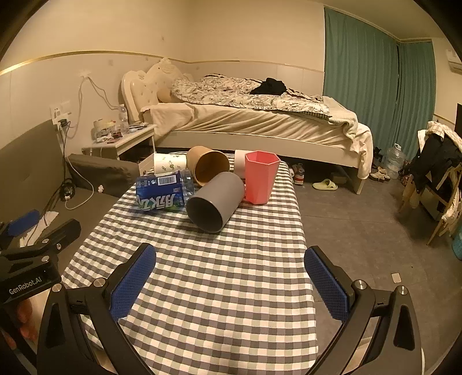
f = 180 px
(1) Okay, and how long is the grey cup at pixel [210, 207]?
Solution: 11.4 cm
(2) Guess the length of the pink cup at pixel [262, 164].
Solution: 10.7 cm
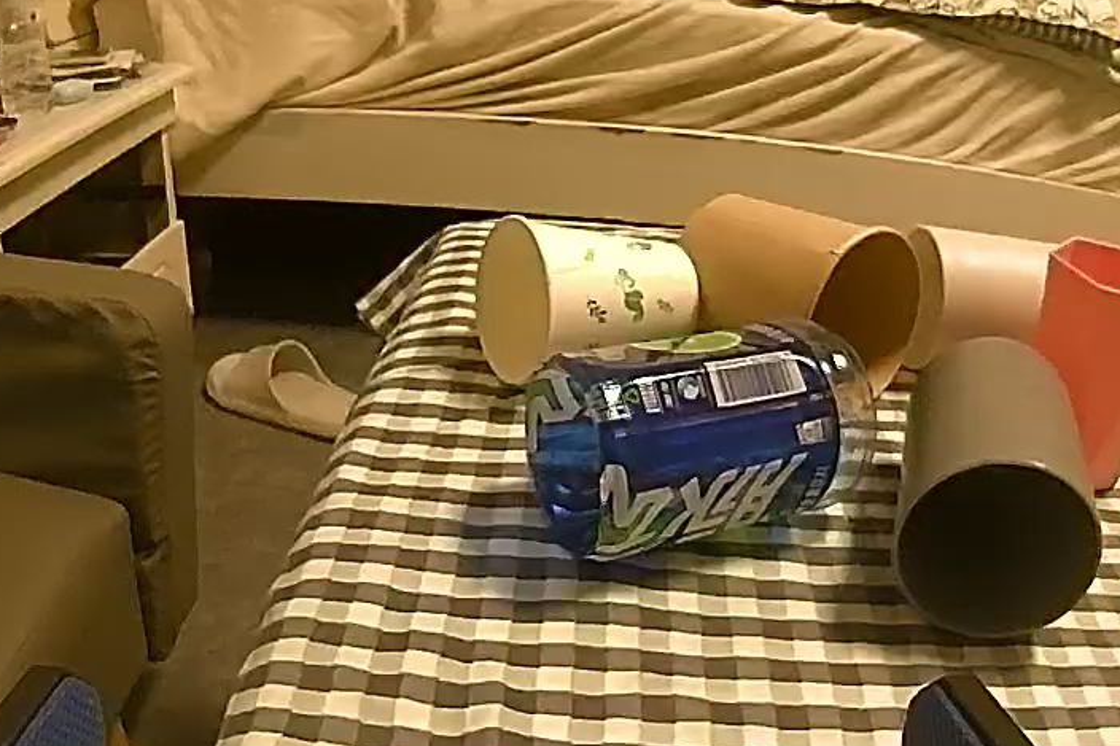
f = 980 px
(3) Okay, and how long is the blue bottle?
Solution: 11.8 cm
